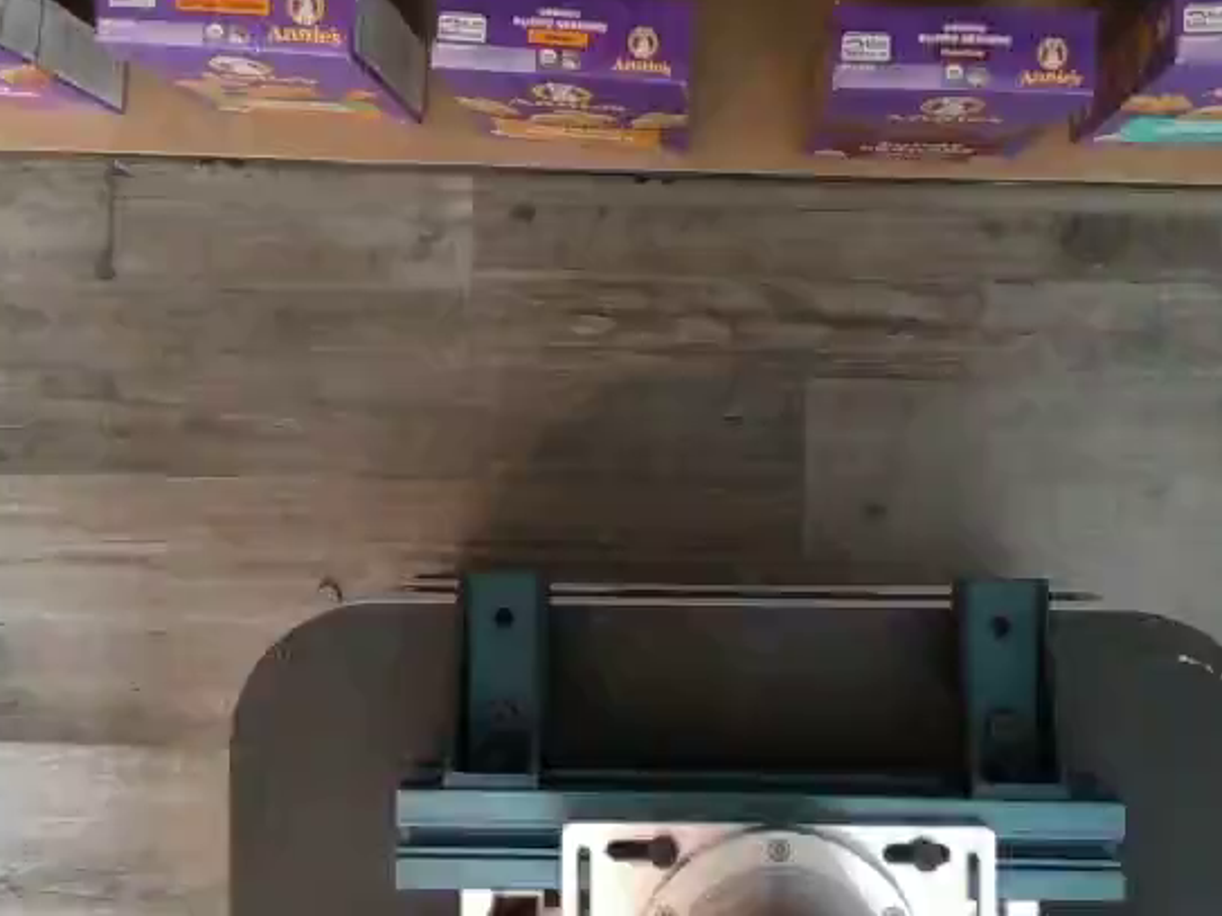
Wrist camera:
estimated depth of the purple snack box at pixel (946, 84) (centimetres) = 72
